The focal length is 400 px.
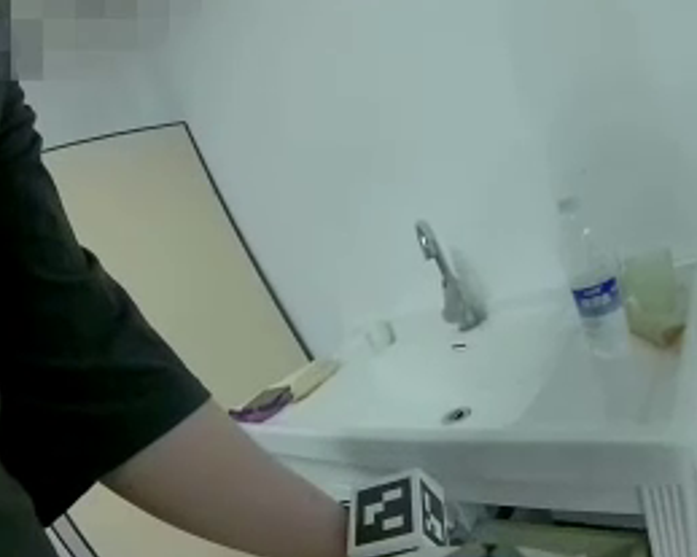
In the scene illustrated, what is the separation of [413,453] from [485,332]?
0.44 metres

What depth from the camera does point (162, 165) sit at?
1.59 m

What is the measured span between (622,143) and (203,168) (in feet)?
4.90

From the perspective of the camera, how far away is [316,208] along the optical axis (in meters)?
1.27

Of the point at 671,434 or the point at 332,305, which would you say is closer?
the point at 671,434

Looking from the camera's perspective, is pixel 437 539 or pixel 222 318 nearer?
pixel 437 539

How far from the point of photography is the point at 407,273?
3.532 ft

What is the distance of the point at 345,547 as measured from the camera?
0.31 meters

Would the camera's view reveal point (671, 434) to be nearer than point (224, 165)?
Yes

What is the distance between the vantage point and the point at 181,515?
29.5 centimetres

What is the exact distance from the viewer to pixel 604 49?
1.915 feet

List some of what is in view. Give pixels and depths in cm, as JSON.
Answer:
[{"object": "sink", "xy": [496, 394], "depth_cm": 76.2}]

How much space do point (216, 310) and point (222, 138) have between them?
608 mm

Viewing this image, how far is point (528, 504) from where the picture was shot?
1.380 feet

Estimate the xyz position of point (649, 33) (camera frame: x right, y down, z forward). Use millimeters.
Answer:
(458, -445, 518)

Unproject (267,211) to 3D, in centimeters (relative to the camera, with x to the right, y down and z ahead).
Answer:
(-27.5, -22.6, 145.5)

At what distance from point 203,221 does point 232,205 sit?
122mm

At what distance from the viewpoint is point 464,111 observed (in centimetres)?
82.5
